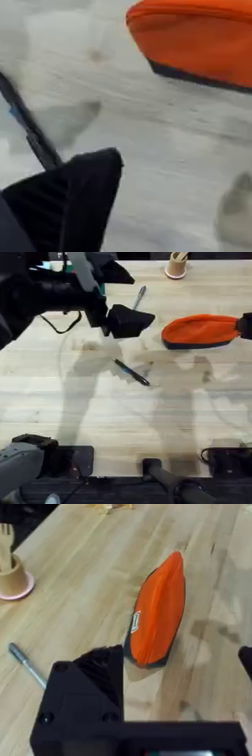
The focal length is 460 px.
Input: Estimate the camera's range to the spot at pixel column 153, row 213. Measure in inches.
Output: 17.3
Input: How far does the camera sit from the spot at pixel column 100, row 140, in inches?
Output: 18.4
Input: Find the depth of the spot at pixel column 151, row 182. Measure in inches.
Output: 17.5
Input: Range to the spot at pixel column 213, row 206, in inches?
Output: 16.5
